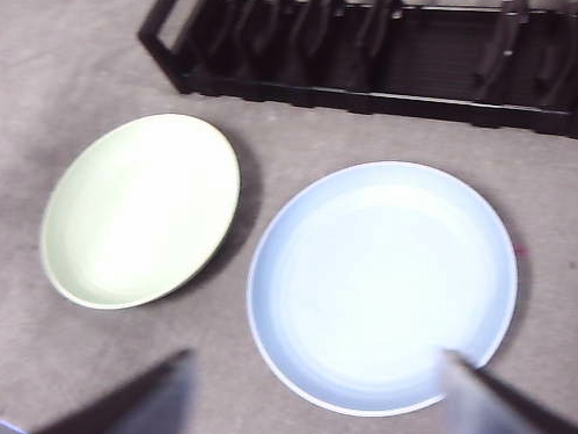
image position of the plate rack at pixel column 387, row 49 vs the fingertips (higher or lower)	Higher.
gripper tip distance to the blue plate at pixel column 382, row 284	27.5 centimetres.
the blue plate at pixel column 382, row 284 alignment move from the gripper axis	Right by 4.4 centimetres / down by 9.2 centimetres.
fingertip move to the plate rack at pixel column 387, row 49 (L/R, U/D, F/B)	Right by 5.7 centimetres / up by 7.9 centimetres / forward by 40.9 centimetres.
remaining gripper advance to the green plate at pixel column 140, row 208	37.2 centimetres.
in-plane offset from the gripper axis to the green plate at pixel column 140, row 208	Left by 17.8 centimetres / down by 6.3 centimetres.
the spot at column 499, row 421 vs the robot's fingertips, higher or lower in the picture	Lower.
